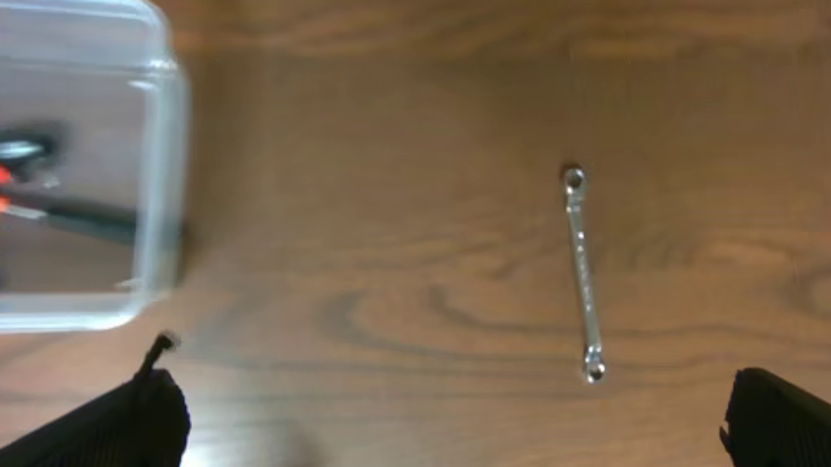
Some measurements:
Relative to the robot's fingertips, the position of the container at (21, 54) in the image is higher.
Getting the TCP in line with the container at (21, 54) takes 12 inches to the left and 0 inches up.
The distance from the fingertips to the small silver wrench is 15 inches.
